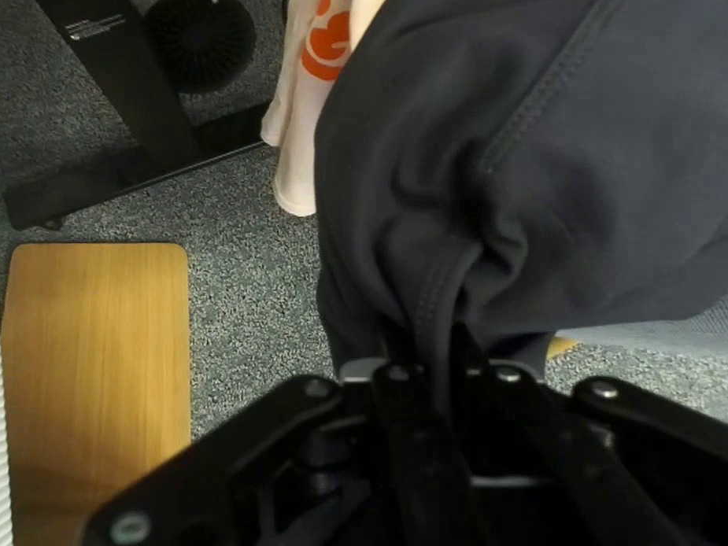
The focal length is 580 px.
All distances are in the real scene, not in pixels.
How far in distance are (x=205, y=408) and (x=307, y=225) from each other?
0.367 meters

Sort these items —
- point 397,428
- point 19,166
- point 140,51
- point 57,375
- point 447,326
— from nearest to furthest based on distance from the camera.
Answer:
point 397,428 → point 447,326 → point 140,51 → point 57,375 → point 19,166

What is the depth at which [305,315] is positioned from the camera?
100.8 cm

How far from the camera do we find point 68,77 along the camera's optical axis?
104.7 centimetres

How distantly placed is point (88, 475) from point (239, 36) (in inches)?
32.61

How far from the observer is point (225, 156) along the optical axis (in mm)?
974

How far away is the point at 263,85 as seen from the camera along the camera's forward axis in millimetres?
1076

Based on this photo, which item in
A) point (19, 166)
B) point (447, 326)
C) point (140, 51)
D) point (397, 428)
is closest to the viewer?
point (397, 428)

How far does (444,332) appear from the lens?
0.136m

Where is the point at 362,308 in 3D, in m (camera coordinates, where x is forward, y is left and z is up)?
(0.145, 0.001, -0.009)

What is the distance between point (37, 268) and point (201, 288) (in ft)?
0.941

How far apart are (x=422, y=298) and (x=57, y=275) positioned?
99.6 cm

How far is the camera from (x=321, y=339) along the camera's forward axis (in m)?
1.004

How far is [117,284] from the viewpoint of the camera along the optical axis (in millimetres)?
973

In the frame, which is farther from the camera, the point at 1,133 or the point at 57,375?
the point at 1,133

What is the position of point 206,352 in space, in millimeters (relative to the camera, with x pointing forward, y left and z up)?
(984, 274, -138)

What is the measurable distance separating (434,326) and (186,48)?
108.9 cm

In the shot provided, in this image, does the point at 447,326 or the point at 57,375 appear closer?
the point at 447,326

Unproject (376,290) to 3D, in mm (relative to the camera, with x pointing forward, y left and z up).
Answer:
(140, -3, -4)

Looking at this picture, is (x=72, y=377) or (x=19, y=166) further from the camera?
(x=19, y=166)

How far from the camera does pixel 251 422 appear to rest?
108mm

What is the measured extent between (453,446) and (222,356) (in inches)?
36.70

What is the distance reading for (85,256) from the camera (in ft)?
3.207
